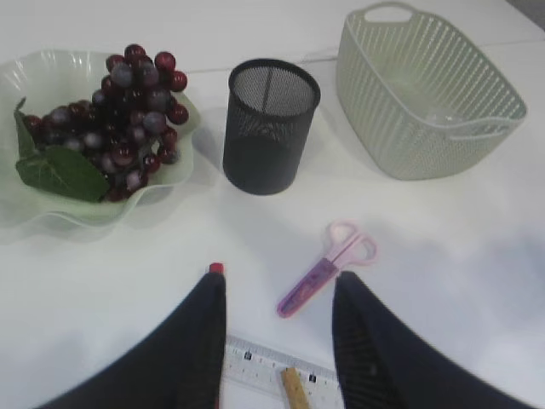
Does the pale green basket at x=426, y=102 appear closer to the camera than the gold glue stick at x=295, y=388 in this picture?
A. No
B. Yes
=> A. No
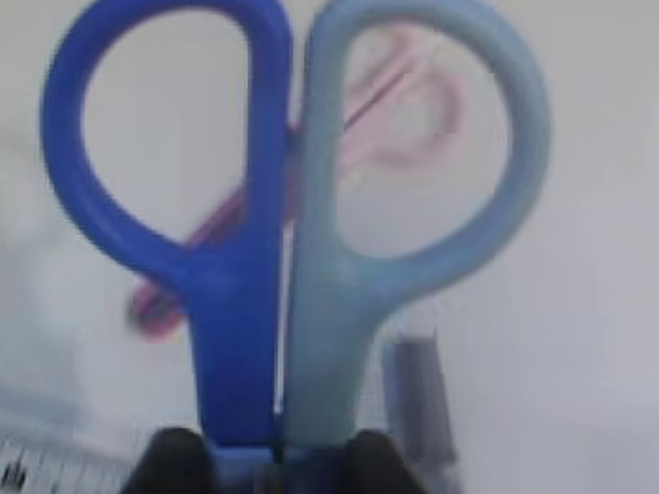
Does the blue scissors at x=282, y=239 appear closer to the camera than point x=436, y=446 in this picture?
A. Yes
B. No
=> A. Yes
